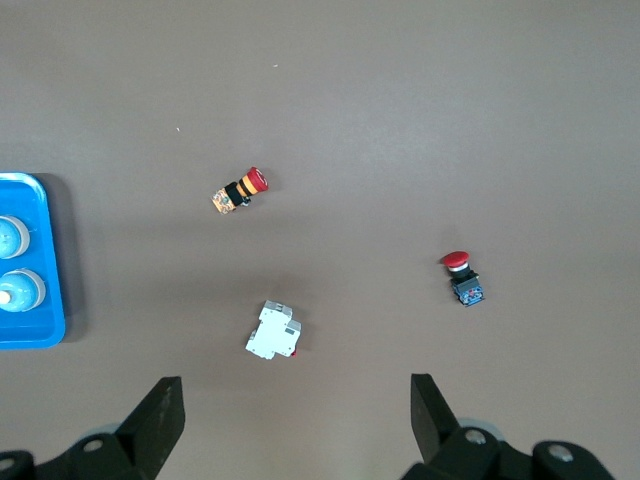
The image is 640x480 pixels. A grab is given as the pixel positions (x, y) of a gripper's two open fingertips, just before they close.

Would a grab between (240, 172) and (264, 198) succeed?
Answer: Yes

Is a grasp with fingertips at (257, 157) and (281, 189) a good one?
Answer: No

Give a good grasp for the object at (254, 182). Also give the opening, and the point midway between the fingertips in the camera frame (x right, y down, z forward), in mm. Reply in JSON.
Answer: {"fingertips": [[231, 175], [253, 208]], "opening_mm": 57, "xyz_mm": [-117, -72, 569]}

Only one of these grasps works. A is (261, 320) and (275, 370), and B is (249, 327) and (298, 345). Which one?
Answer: B

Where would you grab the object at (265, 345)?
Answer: [[253, 318], [303, 339]]

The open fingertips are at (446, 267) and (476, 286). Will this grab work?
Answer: No

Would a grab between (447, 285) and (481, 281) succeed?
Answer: Yes

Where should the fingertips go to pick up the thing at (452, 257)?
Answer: [[444, 284], [479, 269]]

